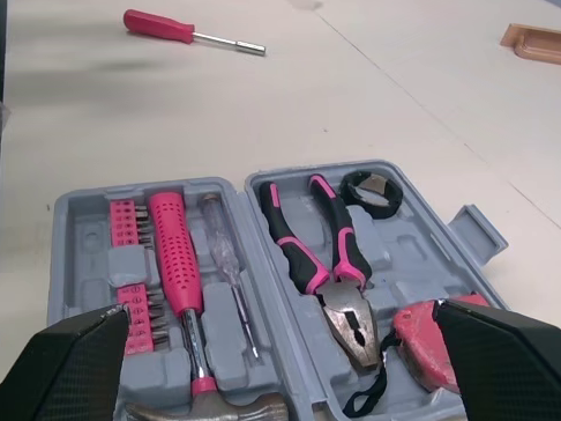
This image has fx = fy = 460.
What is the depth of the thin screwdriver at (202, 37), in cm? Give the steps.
Real size ≈ 16.9 cm
Endpoints: (124, 19), (264, 52)
Size in pixels = √((264 - 124)² + (52 - 19)²) = 144 px
Distance from the camera = focal length · real size / size in pixels = 460 · 16.9 / 144 = 54.0 cm
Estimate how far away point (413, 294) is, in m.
0.265
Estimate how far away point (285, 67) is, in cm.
49.7
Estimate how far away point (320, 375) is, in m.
0.226
